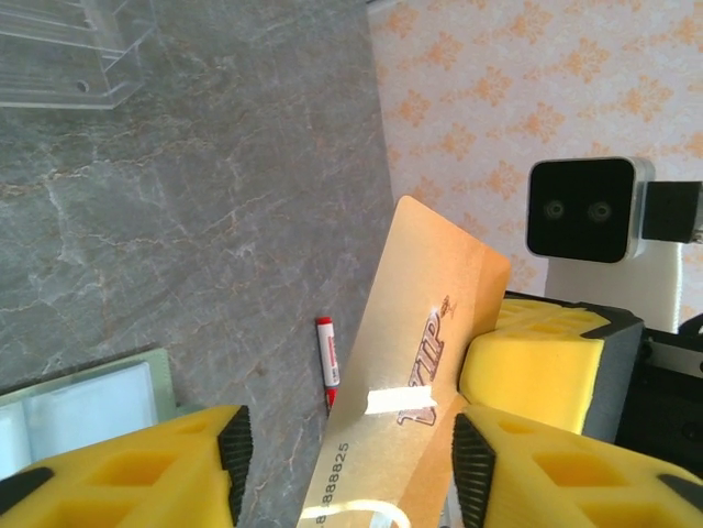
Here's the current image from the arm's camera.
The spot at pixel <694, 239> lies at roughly 15.6 cm from the camera.
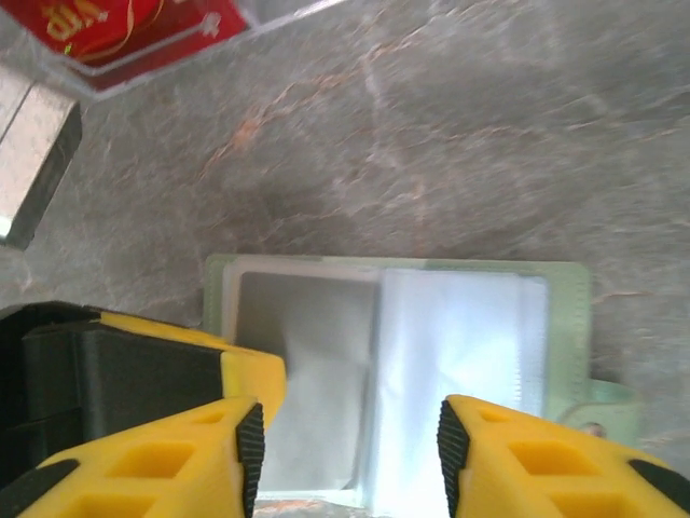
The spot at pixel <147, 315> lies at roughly 21.1 cm from the camera.
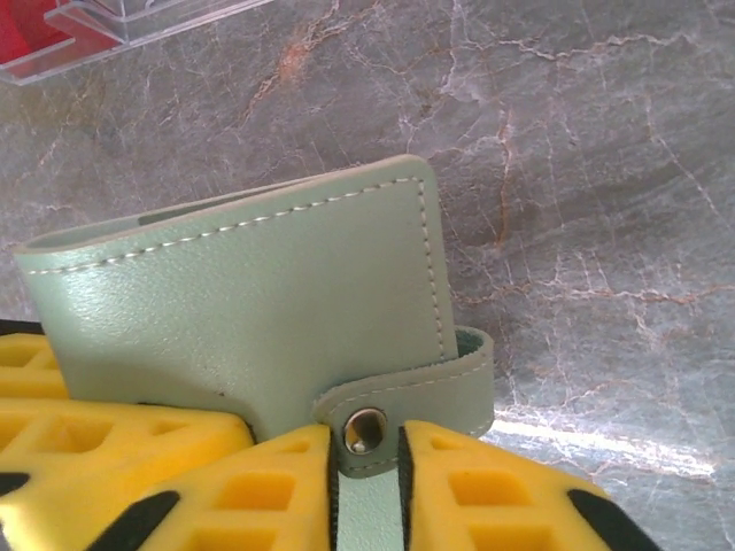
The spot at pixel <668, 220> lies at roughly 12.3 cm from the camera.
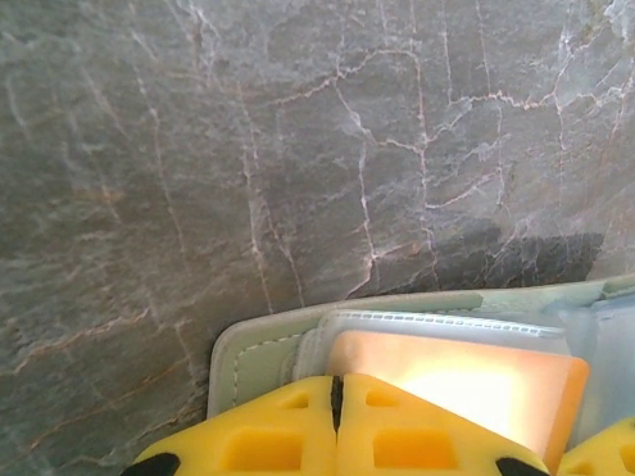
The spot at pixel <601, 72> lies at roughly 11.7 cm from the camera.
